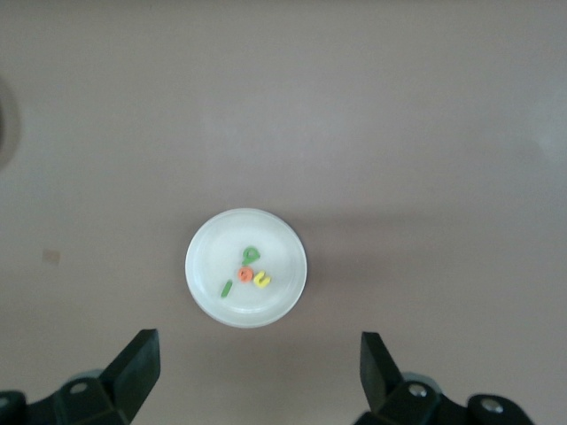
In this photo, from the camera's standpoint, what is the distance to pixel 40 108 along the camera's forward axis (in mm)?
557

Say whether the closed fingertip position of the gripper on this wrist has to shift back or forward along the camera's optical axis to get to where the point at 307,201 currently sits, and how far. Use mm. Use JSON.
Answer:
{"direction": "forward", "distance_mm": 402}

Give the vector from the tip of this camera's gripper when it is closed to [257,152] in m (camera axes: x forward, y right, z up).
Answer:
(0.394, -0.035, 0.159)

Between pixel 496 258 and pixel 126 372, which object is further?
pixel 496 258

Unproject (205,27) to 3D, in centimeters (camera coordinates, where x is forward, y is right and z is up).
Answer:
(53.5, -12.6, 29.3)

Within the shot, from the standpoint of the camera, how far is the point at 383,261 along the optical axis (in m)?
0.58

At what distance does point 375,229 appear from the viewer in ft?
1.87

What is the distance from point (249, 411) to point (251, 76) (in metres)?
0.58

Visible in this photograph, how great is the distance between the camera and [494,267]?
22.54 inches

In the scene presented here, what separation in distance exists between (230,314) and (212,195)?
8.04 inches

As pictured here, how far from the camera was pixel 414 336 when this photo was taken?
1.936 ft

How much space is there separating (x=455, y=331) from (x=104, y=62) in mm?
736

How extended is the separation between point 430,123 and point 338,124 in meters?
0.15

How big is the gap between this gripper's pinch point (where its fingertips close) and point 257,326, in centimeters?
42.9

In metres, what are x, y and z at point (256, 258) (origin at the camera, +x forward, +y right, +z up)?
(0.575, -0.049, -0.074)

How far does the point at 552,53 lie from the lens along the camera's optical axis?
1.732 ft

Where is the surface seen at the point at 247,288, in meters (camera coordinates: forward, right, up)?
(0.584, -0.065, -0.127)

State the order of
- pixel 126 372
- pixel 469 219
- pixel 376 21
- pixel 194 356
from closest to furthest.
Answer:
pixel 126 372, pixel 376 21, pixel 469 219, pixel 194 356

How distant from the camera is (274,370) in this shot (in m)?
0.61

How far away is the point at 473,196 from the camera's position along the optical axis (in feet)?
1.83

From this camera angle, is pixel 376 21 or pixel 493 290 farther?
pixel 493 290

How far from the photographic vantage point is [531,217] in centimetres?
56.1

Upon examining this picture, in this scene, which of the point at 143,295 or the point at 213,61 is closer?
the point at 213,61

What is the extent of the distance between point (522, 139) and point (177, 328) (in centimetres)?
65.7

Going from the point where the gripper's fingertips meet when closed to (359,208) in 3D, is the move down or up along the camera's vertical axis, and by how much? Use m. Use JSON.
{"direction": "up", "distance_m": 0.069}

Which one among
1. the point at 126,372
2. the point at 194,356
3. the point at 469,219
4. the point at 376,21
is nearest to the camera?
the point at 126,372

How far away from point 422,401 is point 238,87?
1.733ft
